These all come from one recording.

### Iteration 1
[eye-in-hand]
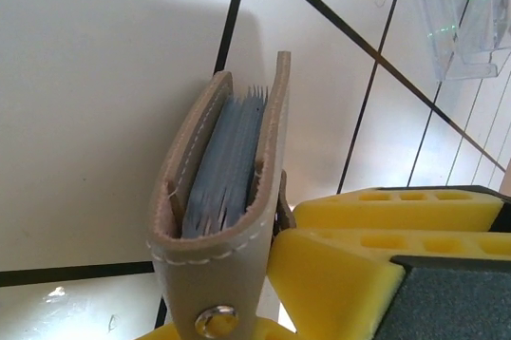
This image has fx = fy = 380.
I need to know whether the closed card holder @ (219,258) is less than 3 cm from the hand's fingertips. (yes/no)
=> No.

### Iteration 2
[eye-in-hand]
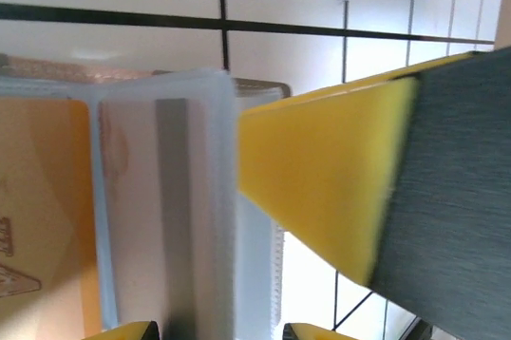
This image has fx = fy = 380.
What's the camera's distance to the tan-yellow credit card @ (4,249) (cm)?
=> 9.4 cm.

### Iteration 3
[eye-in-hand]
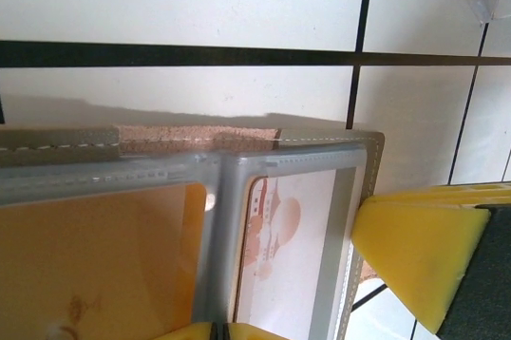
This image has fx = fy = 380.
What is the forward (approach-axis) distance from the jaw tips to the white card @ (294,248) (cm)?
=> 2.1 cm.

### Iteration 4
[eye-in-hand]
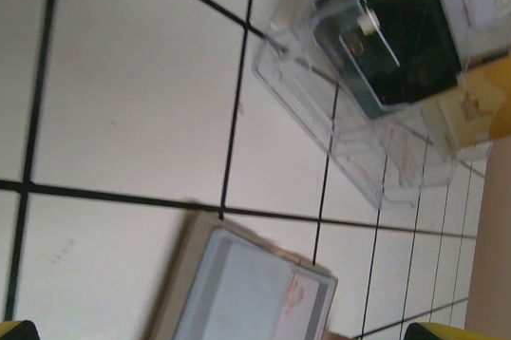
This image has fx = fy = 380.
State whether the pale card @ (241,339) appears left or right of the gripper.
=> Right.
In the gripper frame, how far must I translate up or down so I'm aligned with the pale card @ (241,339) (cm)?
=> 8.7 cm down.

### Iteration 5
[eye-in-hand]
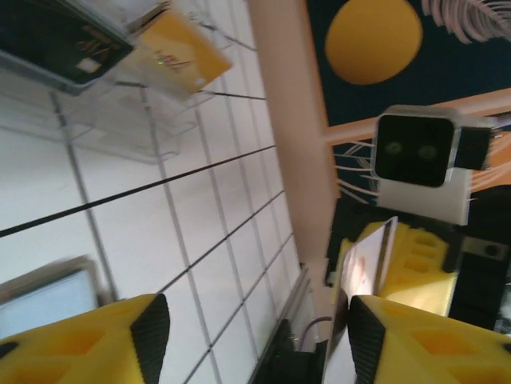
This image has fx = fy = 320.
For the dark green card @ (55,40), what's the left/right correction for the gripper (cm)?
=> 11.2 cm to the left.
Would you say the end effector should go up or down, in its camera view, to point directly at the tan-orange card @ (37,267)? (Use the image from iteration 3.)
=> Up.
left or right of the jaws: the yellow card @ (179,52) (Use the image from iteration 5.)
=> Left.
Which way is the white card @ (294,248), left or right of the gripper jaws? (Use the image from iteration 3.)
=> Right.
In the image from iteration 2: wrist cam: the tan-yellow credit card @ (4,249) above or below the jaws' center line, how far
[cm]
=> 2.0 cm up.
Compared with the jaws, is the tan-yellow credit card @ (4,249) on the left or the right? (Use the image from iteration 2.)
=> Left.
